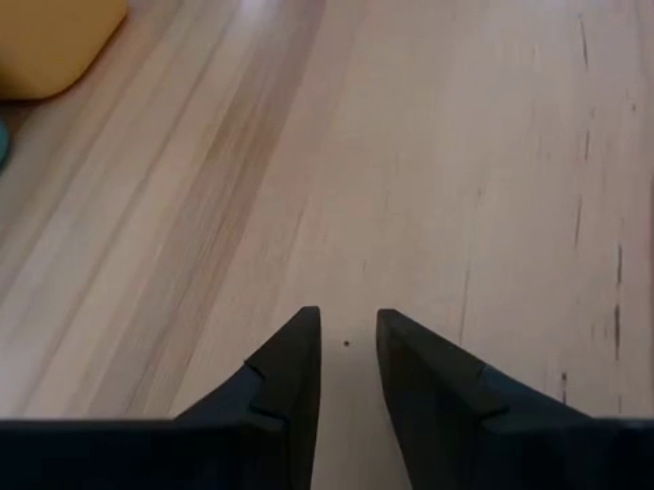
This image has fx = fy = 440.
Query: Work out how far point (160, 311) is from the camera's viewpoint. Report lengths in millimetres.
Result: I'd estimate 134 millimetres.
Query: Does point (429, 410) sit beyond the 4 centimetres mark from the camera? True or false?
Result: true
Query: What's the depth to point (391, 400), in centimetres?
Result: Approximately 9.5 centimetres.
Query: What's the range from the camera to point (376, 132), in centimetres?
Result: It's roughly 14.9 centimetres from the lens.
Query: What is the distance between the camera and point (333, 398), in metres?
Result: Its depth is about 0.107 metres.
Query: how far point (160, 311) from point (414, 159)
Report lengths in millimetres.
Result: About 92 millimetres apart.
